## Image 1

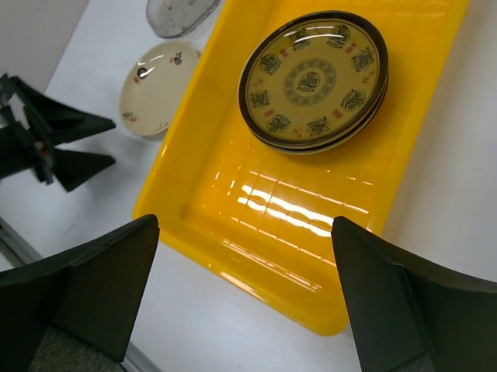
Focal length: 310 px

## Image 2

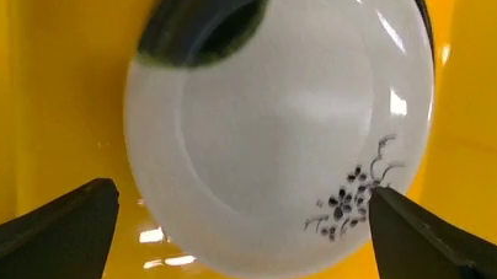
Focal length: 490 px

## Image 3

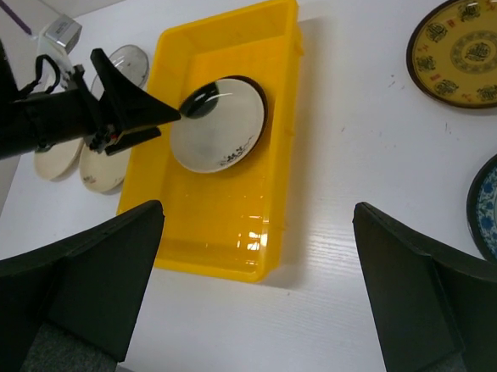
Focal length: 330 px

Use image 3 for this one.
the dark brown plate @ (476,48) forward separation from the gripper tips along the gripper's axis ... 26.2 centimeters
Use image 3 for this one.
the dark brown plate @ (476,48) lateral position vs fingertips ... 23.8 centimeters to the right
